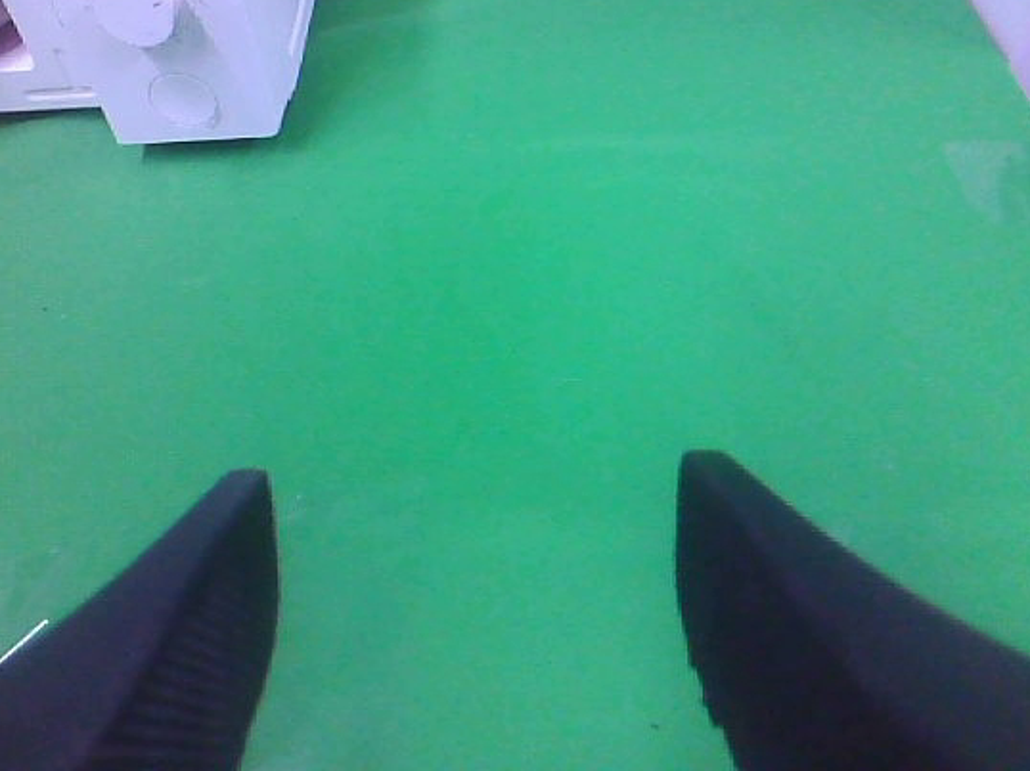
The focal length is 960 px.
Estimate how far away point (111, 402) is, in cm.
43.8
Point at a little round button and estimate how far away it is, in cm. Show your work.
Pixel: (134, 0)
Opposite edges: (94, 4), (177, 4)
Span in the image = 177 - 94 = 83 px
Physical span ≈ 3.7 cm
Distance = focal length * physical span / span in the image = 960 * 3.7 / 83 = 42.8 cm
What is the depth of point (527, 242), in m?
0.49
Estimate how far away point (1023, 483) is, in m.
0.38
